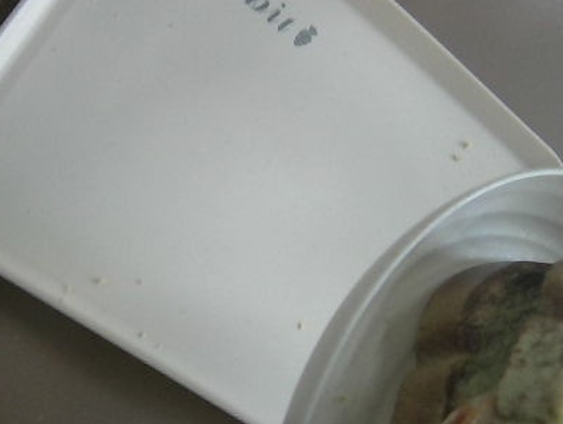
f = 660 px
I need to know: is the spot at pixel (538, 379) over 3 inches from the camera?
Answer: Yes.
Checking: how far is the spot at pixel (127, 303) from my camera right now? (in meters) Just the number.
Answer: 0.250
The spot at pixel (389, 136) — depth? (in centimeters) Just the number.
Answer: 34.6
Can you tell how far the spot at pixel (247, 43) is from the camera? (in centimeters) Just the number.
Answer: 30.8
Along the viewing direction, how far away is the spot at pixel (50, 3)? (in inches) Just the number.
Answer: 10.1
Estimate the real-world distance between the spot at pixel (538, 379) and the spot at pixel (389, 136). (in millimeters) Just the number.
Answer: 219
